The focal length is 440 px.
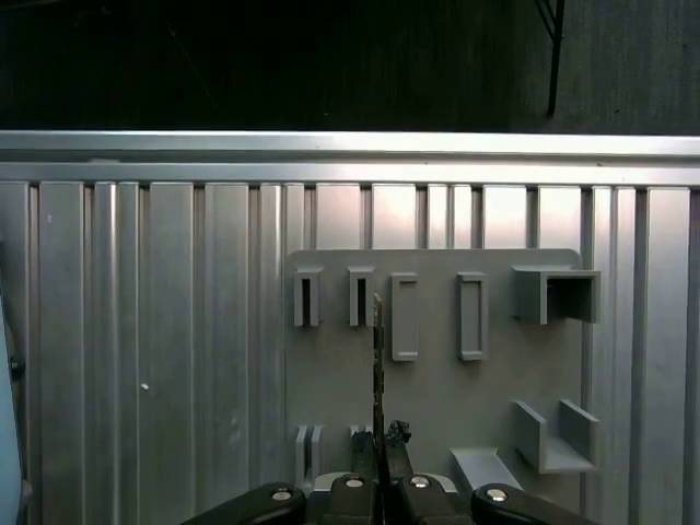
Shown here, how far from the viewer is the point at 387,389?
30.4 centimetres

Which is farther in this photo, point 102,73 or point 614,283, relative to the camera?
point 102,73

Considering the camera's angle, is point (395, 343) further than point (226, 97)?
No

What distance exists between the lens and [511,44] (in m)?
1.111

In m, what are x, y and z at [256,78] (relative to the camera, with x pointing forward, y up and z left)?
(1.115, 0.491, 0.237)

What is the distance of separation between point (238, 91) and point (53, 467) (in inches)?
39.64

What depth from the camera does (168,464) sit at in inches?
12.25

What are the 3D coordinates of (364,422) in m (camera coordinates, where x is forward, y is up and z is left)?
(0.303, -0.108, -0.011)

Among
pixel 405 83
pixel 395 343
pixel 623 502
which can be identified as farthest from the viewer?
pixel 405 83

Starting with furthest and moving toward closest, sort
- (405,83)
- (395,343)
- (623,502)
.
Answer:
(405,83) > (623,502) > (395,343)

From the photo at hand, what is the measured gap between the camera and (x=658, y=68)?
111.6 cm

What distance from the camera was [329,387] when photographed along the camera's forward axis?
304 millimetres

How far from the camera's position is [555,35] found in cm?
98.0

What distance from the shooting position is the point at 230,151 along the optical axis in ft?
1.003

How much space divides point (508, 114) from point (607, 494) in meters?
1.000

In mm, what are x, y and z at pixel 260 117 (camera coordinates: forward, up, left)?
(1115, 389, 226)

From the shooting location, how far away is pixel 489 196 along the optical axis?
30.8 cm

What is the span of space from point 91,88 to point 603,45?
4.385ft

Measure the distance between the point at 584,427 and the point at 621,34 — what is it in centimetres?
123.3

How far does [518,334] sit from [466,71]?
0.997 m

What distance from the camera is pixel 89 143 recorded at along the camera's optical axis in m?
0.304

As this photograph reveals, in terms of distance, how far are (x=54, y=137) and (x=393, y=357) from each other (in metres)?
0.283
